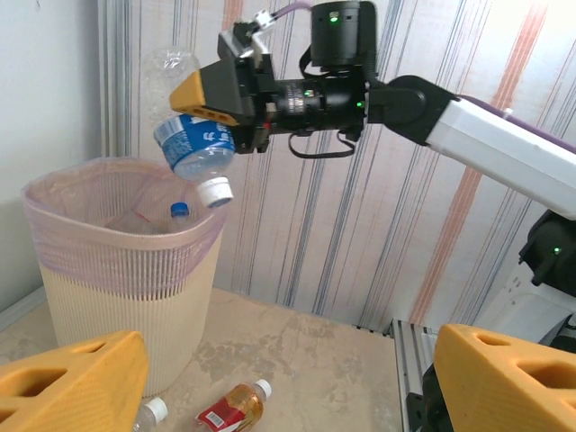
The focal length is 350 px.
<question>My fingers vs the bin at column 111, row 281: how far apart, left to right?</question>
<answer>219mm left</answer>
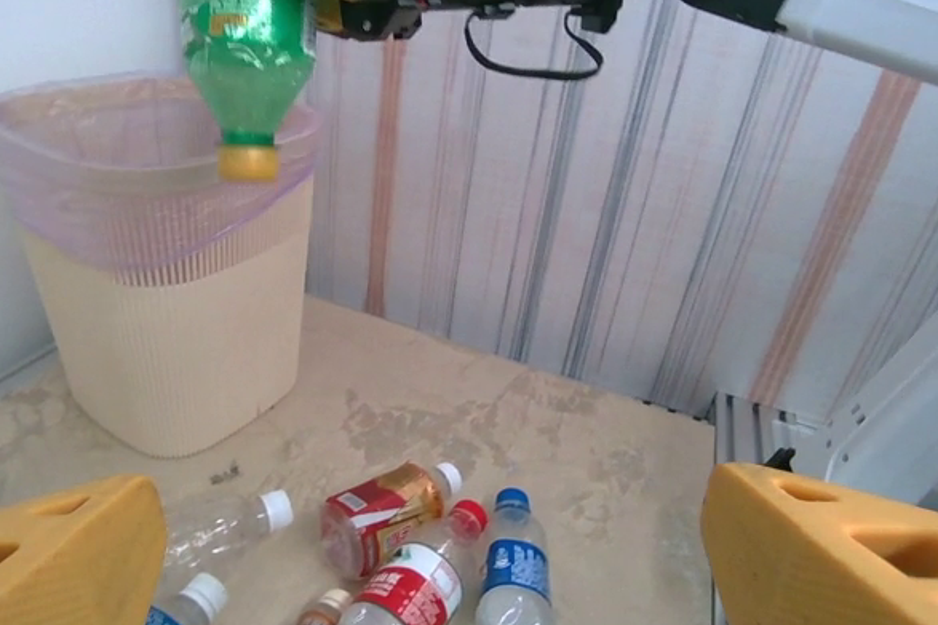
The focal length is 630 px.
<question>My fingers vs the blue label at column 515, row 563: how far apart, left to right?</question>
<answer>68mm right</answer>
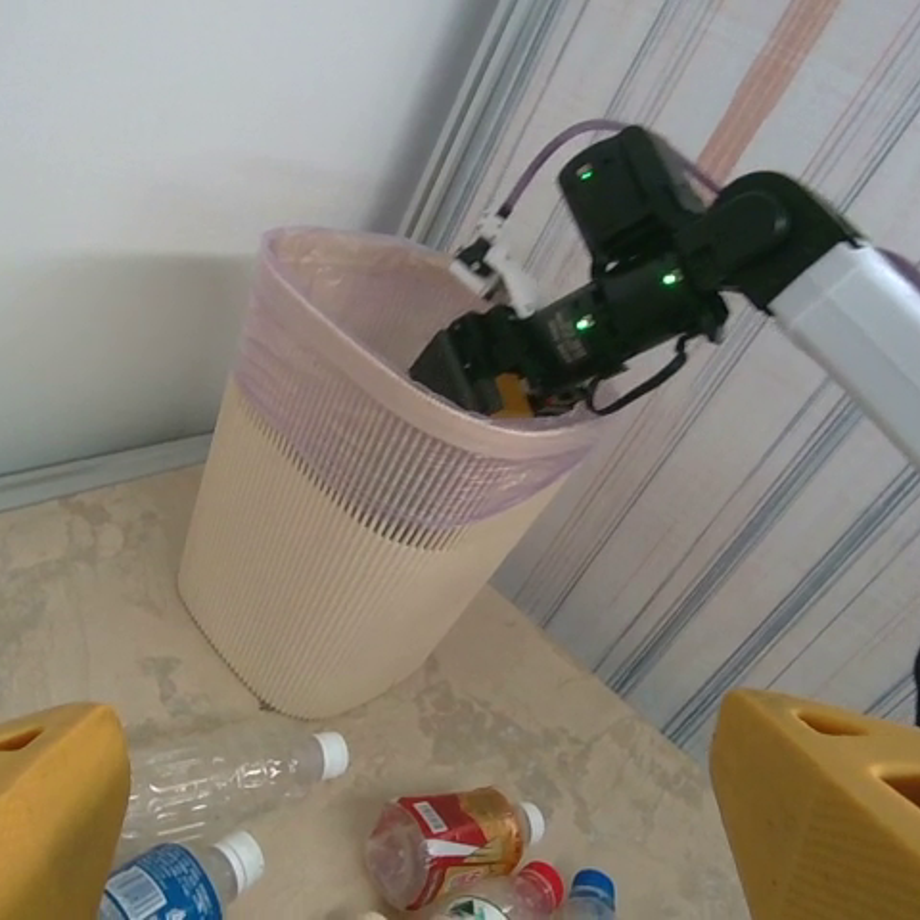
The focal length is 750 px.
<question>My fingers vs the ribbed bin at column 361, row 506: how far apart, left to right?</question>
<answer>31mm left</answer>
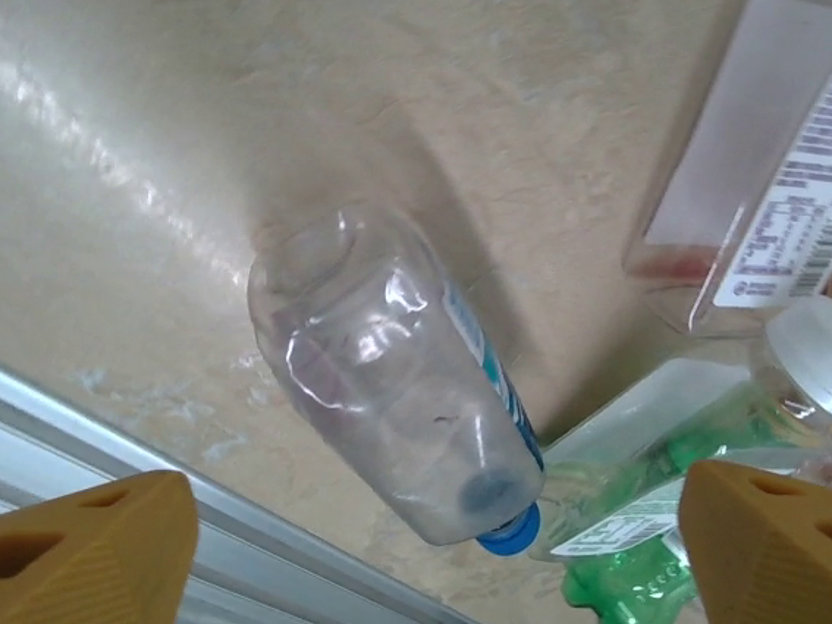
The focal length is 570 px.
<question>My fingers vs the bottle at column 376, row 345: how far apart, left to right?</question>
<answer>15mm left</answer>
